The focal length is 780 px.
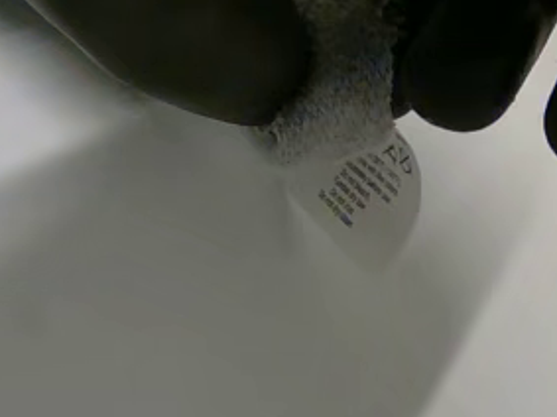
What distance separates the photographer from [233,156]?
0.186m

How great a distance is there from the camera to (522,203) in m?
0.229

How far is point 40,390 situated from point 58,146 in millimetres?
53

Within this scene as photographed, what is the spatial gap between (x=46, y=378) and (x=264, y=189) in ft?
0.225

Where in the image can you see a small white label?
(371, 191)

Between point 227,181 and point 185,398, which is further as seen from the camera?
point 227,181

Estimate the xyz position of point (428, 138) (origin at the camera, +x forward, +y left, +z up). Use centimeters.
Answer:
(22.8, -4.5, 2.1)

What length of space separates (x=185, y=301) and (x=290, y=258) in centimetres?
2.9

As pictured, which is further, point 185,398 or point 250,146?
point 250,146

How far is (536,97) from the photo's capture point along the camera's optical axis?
0.897ft

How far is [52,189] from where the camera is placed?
0.159 meters

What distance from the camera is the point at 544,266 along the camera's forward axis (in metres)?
0.215

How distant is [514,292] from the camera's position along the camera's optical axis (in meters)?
0.203

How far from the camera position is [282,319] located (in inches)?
6.52

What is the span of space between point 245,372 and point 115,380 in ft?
0.084

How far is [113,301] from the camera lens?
151mm

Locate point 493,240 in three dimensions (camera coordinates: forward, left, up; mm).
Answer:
(212, -60, -9)
